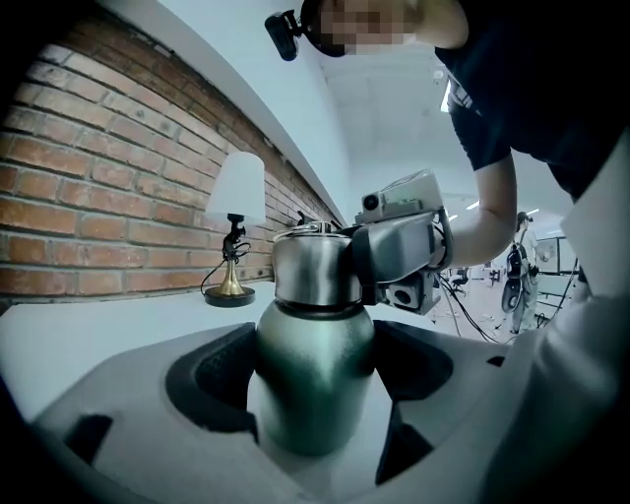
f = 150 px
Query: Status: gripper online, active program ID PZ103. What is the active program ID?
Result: The active program ID is PZ103.
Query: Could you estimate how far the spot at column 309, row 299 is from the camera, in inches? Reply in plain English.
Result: Judging by eye, the spot at column 309, row 299 is 3.1 inches from the camera.
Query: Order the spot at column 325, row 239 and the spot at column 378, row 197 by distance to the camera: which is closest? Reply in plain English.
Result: Comparing the spot at column 325, row 239 and the spot at column 378, row 197, the smaller distance from the camera belongs to the spot at column 325, row 239.
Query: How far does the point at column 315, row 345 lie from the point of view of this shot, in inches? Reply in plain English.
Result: The distance from the camera to the point at column 315, row 345 is 2.8 inches.
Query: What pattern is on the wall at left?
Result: Rows of reddish-brown bricks
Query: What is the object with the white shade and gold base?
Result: It is a table lamp.
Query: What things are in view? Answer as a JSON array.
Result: ["table lamp", "brick wall", "white table", "metallic container", "gripper", "person", "cables"]
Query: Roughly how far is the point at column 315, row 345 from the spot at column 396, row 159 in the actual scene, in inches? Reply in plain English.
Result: The spot at column 396, row 159 lies at a distance from the point at column 315, row 345 of about 130.0 inches.
